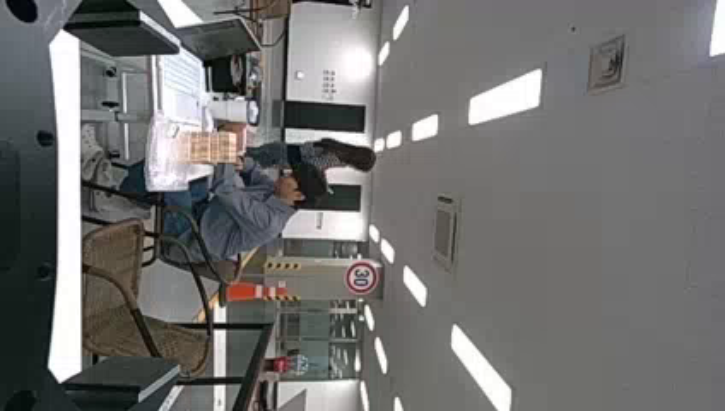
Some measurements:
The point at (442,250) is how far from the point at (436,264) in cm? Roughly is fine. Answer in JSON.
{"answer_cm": 27}
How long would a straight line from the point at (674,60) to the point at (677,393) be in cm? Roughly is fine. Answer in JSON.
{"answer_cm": 147}
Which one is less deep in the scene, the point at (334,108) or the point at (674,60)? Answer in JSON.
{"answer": "point at (674,60)"}
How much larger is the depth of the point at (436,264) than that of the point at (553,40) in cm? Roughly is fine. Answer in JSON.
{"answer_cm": 228}
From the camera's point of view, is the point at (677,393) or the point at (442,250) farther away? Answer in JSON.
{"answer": "point at (442,250)"}
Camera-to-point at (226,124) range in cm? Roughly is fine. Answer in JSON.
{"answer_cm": 160}
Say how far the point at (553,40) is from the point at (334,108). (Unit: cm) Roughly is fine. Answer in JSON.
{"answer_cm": 599}
